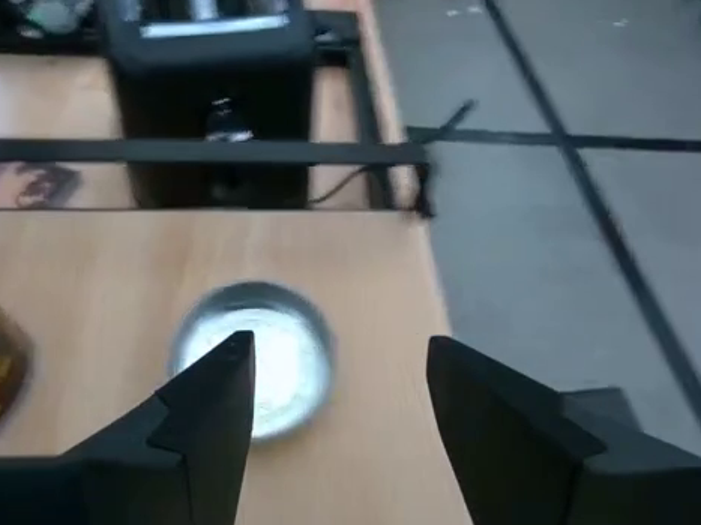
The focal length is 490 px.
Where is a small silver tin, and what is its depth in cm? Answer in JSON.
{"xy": [257, 306], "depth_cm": 15.9}
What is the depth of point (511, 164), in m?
1.598
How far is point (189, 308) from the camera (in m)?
0.167
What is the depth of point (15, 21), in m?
0.477
